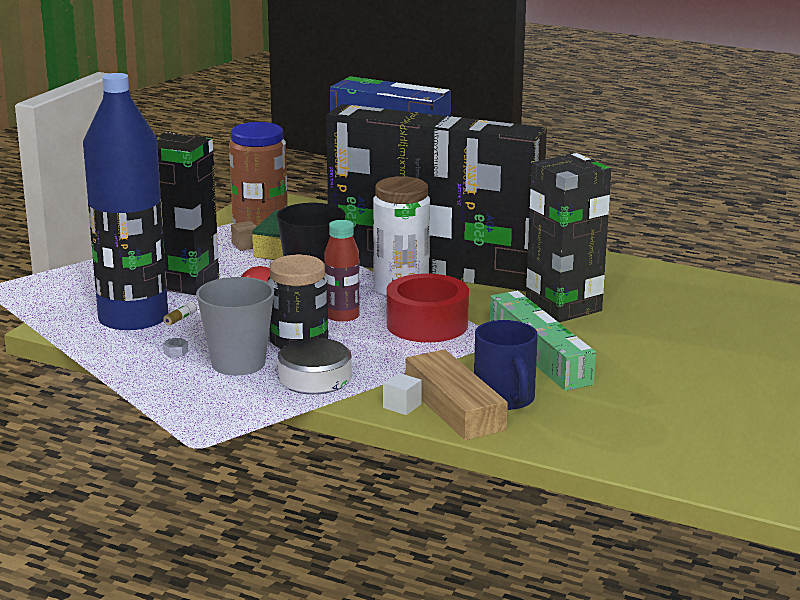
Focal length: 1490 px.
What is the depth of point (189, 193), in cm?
188.7
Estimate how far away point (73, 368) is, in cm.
180.7
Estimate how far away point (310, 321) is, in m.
1.773
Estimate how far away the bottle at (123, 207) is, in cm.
183.8
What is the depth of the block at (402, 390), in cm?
168.1
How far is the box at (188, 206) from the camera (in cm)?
193.0
